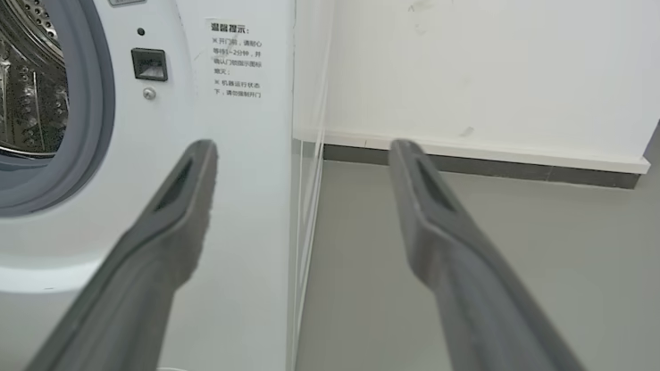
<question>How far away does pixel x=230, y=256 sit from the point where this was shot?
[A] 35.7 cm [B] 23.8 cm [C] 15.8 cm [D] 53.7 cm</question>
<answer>[A] 35.7 cm</answer>
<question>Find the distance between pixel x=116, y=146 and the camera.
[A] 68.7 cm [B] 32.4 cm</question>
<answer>[B] 32.4 cm</answer>
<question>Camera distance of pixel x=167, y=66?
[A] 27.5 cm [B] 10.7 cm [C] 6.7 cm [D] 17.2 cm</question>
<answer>[A] 27.5 cm</answer>
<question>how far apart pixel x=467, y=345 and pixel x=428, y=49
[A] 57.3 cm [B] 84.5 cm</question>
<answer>[B] 84.5 cm</answer>
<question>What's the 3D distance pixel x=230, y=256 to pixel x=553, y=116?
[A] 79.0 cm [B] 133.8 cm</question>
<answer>[A] 79.0 cm</answer>
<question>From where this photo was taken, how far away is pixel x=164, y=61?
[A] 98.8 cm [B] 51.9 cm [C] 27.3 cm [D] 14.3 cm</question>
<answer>[C] 27.3 cm</answer>
